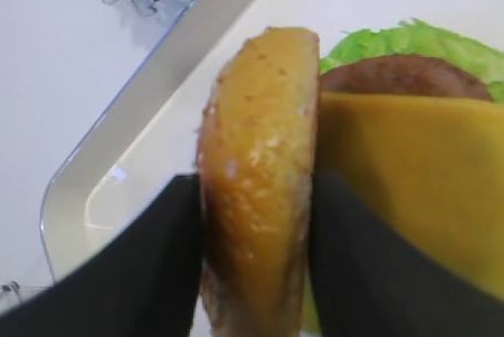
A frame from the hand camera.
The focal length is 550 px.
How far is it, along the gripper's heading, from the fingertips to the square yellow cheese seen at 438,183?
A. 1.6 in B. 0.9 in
A.

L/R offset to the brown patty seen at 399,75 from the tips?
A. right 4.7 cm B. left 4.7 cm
A.

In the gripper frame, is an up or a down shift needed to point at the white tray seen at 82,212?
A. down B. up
A.

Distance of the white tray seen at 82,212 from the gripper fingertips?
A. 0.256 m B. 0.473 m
A.

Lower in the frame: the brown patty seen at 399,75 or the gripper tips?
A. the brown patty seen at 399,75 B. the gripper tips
B.

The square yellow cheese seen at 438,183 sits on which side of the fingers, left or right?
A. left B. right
B.

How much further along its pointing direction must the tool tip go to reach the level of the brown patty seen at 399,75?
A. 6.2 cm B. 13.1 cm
A.

